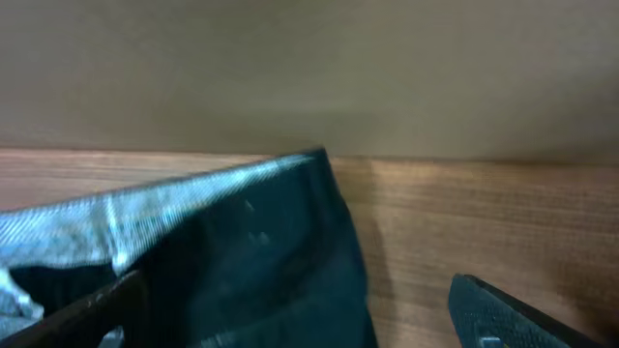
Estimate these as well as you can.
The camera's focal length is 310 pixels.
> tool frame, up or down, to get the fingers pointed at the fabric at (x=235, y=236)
It's down in the gripper's frame.
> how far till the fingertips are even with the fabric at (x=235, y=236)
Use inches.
About 5.3 in.
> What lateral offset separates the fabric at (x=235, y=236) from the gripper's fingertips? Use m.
Something like 0.057 m left.
